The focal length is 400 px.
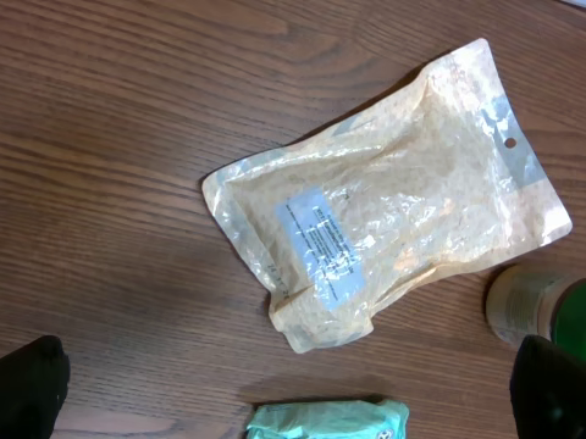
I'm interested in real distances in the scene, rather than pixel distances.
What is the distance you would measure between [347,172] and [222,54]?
4.53 inches

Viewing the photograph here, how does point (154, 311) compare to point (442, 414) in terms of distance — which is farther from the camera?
point (442, 414)

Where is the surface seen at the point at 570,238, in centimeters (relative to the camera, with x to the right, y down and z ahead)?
(23.7, 1.6, 35.4)

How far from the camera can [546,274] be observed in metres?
0.31

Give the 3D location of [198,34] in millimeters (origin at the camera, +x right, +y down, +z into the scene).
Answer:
(-62, -122, 256)

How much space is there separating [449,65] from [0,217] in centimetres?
31.7

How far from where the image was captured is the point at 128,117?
246 mm

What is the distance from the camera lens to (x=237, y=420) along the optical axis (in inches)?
10.95

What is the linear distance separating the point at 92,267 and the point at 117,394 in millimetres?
87

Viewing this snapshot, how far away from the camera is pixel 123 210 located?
0.25 metres

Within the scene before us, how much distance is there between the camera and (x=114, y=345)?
0.824 ft

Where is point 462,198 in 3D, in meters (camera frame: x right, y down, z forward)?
(0.116, -0.015, 0.282)

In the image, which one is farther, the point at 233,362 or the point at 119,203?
the point at 233,362

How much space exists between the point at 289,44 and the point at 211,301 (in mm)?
186

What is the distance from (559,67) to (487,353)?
24.4 cm

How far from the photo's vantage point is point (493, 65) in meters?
0.29

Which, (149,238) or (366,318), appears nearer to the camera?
(149,238)

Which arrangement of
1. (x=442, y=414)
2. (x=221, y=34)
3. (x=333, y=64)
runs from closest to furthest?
(x=221, y=34), (x=333, y=64), (x=442, y=414)

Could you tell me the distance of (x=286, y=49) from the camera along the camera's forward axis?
27.4 cm

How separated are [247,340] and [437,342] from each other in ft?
0.50

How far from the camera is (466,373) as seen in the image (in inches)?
13.06

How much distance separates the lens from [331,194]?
265mm

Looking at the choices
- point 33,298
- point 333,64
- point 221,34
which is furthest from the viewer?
point 333,64
